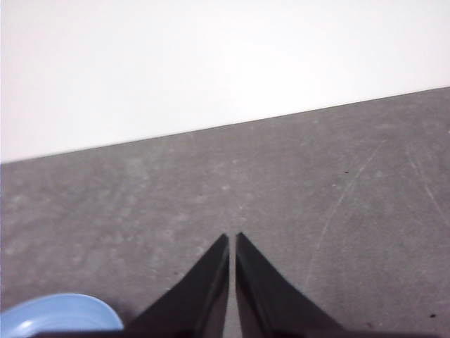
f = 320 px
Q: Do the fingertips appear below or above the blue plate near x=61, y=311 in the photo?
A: above
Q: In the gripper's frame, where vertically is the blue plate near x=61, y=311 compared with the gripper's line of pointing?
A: 18.2 cm down
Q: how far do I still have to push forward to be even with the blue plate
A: about 14.6 cm
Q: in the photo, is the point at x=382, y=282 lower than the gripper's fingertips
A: yes
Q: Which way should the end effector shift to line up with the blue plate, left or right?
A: left
